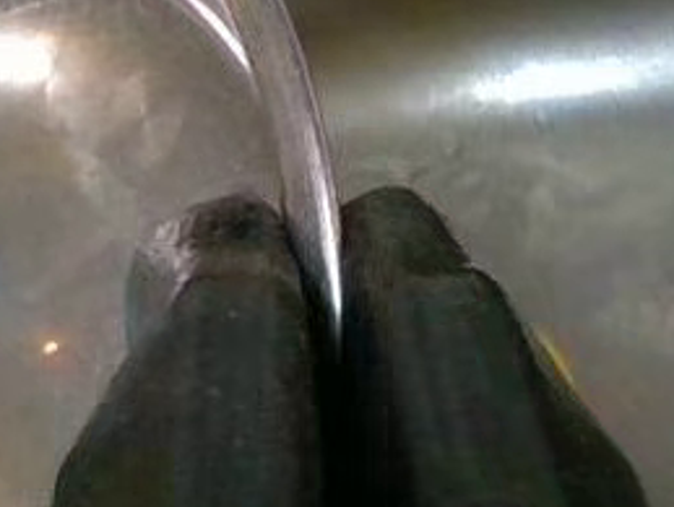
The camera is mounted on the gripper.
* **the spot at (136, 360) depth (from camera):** 72 mm.
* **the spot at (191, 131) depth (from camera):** 130 mm.
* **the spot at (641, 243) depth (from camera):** 267 mm.
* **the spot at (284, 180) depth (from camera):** 87 mm.
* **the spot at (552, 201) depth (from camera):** 277 mm.
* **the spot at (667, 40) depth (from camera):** 268 mm.
